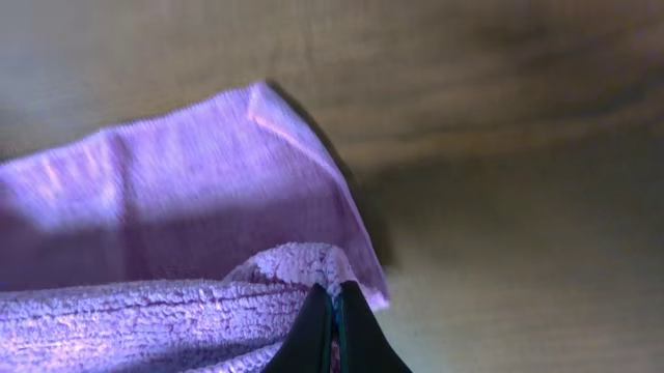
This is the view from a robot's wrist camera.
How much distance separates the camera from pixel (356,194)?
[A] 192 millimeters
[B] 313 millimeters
[A] 192 millimeters
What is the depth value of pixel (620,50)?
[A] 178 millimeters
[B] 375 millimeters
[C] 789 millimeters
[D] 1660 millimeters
[A] 178 millimeters
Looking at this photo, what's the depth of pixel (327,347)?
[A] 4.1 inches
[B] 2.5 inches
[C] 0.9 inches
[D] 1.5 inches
[B] 2.5 inches
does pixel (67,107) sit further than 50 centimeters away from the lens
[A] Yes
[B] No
[B] No
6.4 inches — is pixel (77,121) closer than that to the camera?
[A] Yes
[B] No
[B] No
